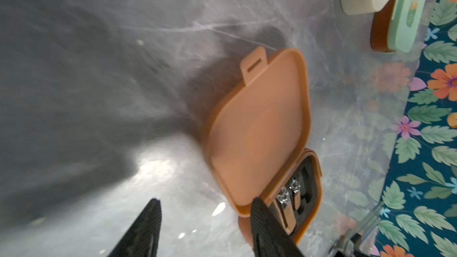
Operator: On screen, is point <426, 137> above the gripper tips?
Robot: yep
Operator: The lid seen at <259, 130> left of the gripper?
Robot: nope
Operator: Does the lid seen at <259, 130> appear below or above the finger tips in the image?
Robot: above
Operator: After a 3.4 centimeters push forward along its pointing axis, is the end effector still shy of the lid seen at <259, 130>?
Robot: yep
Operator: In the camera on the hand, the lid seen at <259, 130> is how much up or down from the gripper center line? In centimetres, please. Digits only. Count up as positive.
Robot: +0.1
